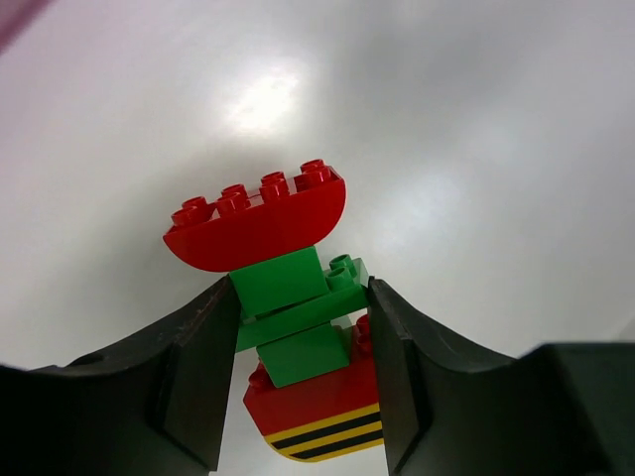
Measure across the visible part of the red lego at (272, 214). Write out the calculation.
Actual size ~ 6.1 cm
Edge pixels: (169, 248), (344, 192)
Size in pixels = sqrt((344 - 169)**2 + (248 - 192)**2) = 184 px
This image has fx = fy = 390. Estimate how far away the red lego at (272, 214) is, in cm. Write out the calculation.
Distance = focal length * actual size / size in pixels = 390 * 6.1 / 184 = 12.9 cm
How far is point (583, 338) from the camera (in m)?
0.243
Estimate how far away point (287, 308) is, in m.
0.141
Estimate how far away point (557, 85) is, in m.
0.205
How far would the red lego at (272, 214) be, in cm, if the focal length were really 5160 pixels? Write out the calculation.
Distance = focal length * actual size / size in pixels = 5160 * 6.1 / 184 = 171.1 cm
